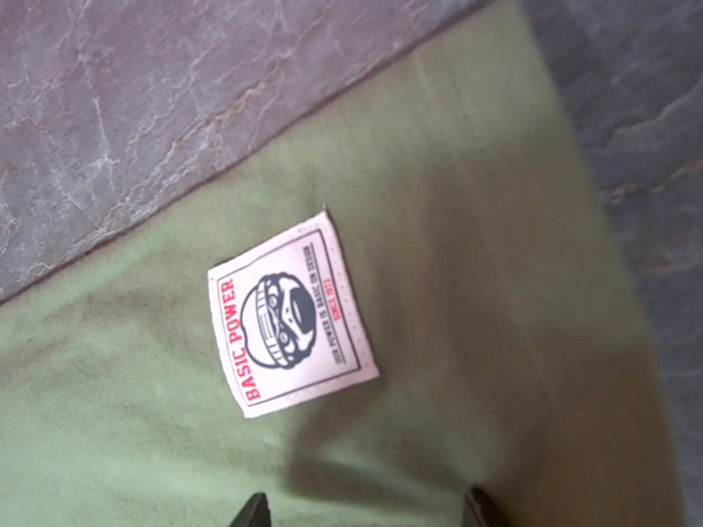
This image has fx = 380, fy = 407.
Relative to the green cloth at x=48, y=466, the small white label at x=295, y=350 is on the right in the image.
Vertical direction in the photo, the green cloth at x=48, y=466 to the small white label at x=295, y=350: up.
